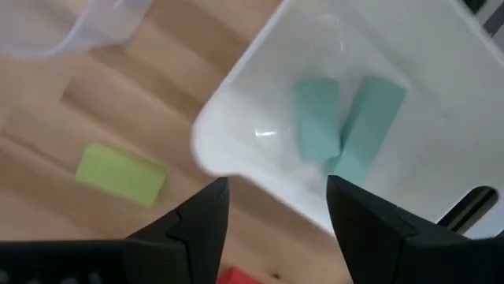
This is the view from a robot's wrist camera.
The white bin located at column 48, row 27 is located 0.197 m from the end effector's fingertips.
The teal block located at column 317, row 91 is located 0.108 m from the end effector's fingertips.
The yellow-green block located at column 128, row 177 is located 0.141 m from the end effector's fingertips.
